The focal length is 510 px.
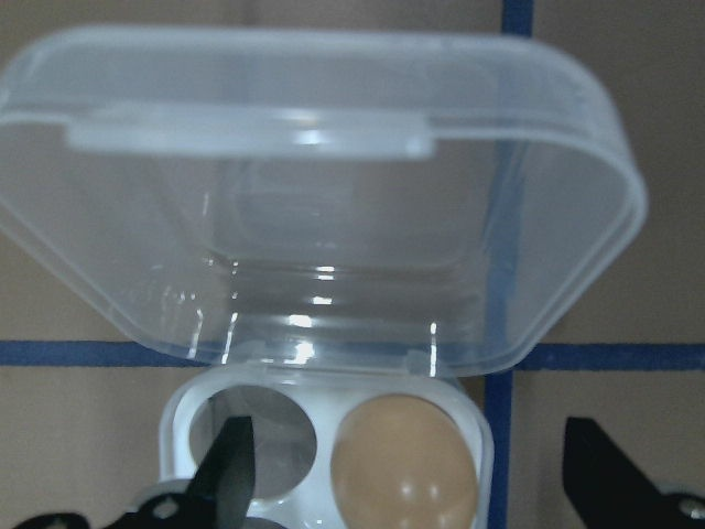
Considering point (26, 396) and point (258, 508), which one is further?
point (26, 396)

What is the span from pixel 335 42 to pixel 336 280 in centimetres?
7.7

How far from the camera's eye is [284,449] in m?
0.16

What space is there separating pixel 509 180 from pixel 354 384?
8.3cm

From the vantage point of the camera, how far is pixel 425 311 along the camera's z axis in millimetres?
175

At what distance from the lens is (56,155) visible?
16.5cm

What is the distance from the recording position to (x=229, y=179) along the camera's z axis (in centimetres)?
17.1

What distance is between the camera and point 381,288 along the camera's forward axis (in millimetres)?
174

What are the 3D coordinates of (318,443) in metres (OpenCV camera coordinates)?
(-0.012, 0.054, 0.154)

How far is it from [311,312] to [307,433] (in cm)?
4.0

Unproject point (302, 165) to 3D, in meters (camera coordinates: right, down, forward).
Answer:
(-0.018, -0.033, 0.169)

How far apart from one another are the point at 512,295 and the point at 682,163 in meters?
0.07

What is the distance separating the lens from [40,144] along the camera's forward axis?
0.16 m

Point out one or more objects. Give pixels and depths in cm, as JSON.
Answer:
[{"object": "egg", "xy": [404, 464], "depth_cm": 12.9}]

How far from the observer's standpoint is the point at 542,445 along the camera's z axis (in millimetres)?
183

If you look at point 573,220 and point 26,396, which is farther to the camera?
point 26,396

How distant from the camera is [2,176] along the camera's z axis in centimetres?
16.8
